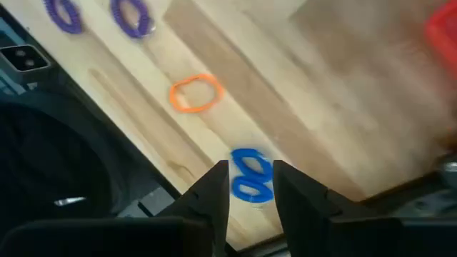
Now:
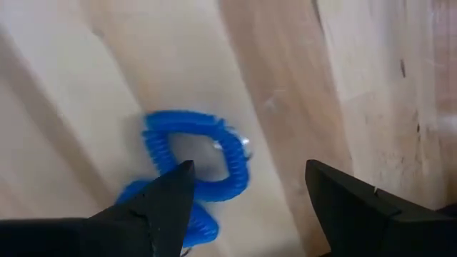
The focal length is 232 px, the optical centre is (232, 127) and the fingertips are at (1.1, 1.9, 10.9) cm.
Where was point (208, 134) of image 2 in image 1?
[253, 156]
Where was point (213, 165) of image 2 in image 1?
[259, 168]
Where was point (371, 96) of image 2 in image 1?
[327, 124]
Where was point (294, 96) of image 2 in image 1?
[287, 132]
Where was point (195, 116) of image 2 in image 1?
[247, 149]
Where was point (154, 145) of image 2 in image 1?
[235, 164]
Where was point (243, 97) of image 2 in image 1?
[265, 137]
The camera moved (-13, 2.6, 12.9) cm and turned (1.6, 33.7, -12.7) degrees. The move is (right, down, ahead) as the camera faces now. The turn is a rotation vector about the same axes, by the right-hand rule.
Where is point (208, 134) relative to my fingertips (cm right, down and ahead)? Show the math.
In image 1: (253, 156)
Lens distortion: small
Corrected for the turn = (253, 156) rotated by (-1.6, -33.7, 12.7) degrees = (97, 155)
Shift in x = 97 − 208 = -111 px
Pixels from centre = 97 − 232 = -135 px
Depth = (focal length × move right − pixels from centre × move ahead) / shift = (232 × (-13) − (-135) × 12.9) / (-111) = (-3016 − (-1741.5)) / (-111) = -1274.5 / (-111) = 11.5 cm
Right of the camera = (x − centre x) × depth / focal length = (208 − 232) × 11.5 / 232 = -1.2 cm
Down from the camera = (y − centre y) × depth / focal length = (134 − 127) × 11.5 / 232 = 0.3 cm
From the fingertips = (right, down, depth) − fingertips = (-1.2, 0.3, 11.5) − (1.1, 1.9, 10.9) = (-2.3, -1.6, 0.6) cm
Between the fingers? maybe
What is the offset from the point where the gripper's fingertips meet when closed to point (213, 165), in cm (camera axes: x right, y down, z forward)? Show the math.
In image 1: (259, 168)
Lens distortion: small
Corrected for the turn = (259, 168) rotated by (-1.6, -33.7, 12.7) degrees = (102, 169)
Shift in x = 102 − 213 = -111 px
Pixels from centre = 102 − 232 = -130 px
Depth = (focal length × move right − pixels from centre × move ahead) / shift = (232 × (-13) − (-130) × 12.9) / (-111) = (-3016 − (-1677)) / (-111) = -1339 / (-111) = 12.1 cm
Right of the camera = (x − centre x) × depth / focal length = (213 − 232) × 12.1 / 232 = -1.0 cm
Down from the camera = (y − centre y) × depth / focal length = (165 − 127) × 12.1 / 232 = 2.0 cm
From the fingertips = (right, down, depth) − fingertips = (-1.0, 2.0, 12.1) − (1.1, 1.9, 10.9) = (-2.1, 0.1, 1.2) cm
Between the fingers? maybe
